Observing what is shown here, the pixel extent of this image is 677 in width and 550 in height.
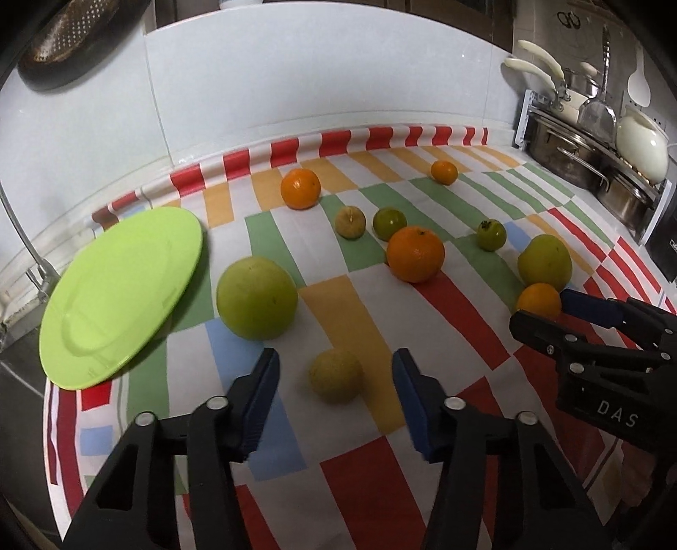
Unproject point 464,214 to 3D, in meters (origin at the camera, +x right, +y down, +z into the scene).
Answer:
(0.138, -0.079, 0.246)

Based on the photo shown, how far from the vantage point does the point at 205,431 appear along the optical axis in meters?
0.060

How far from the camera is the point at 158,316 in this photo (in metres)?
0.148

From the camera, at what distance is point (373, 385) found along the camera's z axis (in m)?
0.135

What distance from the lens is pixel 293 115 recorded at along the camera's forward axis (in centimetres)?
30.1

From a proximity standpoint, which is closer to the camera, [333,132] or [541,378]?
[541,378]

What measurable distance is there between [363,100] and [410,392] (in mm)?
397

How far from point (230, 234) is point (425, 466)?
237 mm

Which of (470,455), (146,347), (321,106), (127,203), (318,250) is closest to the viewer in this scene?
(470,455)

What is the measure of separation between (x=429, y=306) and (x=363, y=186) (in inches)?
6.88

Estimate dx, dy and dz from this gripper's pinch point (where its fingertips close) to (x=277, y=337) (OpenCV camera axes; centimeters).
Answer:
(-3.6, -0.4, 2.6)

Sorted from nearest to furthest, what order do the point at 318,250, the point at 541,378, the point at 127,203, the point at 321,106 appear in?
the point at 541,378, the point at 318,250, the point at 127,203, the point at 321,106

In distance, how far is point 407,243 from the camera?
16.7cm

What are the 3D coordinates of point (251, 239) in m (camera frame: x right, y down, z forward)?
(-0.076, -0.044, 0.223)

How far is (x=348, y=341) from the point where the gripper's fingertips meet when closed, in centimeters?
2.5

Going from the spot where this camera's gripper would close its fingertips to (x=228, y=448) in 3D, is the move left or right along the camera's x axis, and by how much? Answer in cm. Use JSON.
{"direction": "left", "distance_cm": 3.0}

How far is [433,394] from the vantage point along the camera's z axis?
0.262 ft

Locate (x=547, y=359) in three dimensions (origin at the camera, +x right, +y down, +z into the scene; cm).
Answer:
(15.0, 5.1, 13.3)

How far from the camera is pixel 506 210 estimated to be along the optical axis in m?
0.255

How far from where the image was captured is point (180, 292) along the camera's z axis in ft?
0.520

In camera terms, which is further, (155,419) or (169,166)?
(169,166)

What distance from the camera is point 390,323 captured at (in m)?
0.162

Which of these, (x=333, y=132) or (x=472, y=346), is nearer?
(x=472, y=346)

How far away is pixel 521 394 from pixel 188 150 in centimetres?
42.9

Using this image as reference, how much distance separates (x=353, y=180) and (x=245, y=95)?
0.611ft

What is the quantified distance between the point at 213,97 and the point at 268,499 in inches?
15.47

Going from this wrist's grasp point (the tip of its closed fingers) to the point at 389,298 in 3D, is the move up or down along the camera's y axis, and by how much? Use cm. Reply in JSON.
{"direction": "up", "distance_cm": 2.7}
